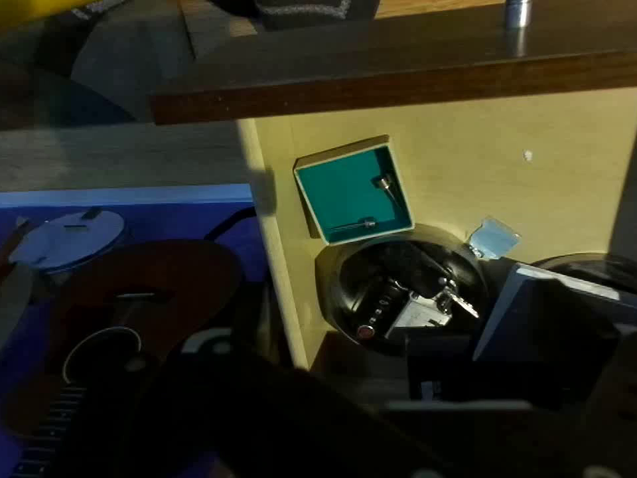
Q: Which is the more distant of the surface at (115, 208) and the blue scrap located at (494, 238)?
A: The surface at (115, 208).
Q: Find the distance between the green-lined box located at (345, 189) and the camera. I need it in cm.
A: About 36.8 centimeters.
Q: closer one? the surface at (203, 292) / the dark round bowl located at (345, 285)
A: The dark round bowl located at (345, 285).
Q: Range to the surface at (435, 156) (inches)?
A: About 13.7 inches.
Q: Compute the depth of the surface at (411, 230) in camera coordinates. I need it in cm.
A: About 37.4 centimeters.
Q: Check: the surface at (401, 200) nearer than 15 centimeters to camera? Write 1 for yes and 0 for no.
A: 0
